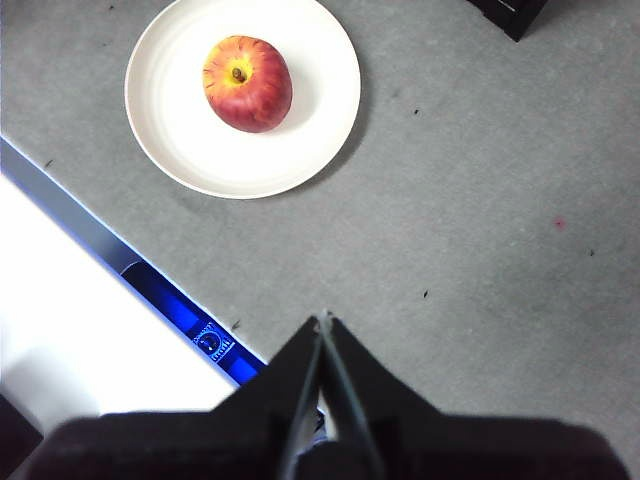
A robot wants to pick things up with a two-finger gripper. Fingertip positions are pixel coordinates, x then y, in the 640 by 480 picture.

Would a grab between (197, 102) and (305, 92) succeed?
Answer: Yes

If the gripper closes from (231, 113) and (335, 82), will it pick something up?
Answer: No

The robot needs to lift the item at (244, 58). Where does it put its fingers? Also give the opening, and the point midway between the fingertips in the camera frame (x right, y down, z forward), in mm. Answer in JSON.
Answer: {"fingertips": [[197, 107], [302, 76]], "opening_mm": 90, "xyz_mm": [-64, -121, 372]}

